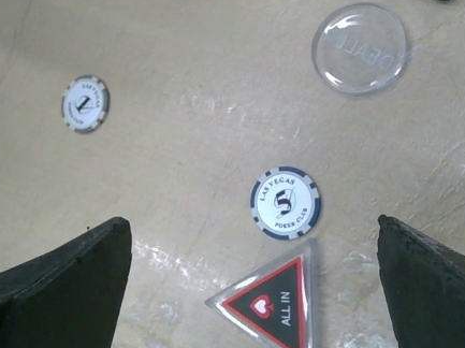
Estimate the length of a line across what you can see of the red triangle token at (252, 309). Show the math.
Real size ≈ 5.5 cm
Opposite edges: (217, 310), (316, 309)
Size in the image = sqrt((316 - 217)^2 + (310 - 309)^2) = 99 px
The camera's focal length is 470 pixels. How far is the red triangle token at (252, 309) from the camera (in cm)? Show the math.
Depth = focal length * real size / size in the image = 470 * 5.5 / 99 = 26.1 cm
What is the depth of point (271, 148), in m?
0.266
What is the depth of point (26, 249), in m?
0.328
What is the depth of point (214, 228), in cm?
27.4
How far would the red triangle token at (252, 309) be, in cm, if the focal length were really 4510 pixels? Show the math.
Depth = focal length * real size / size in the image = 4510 * 5.5 / 99 = 250.6 cm
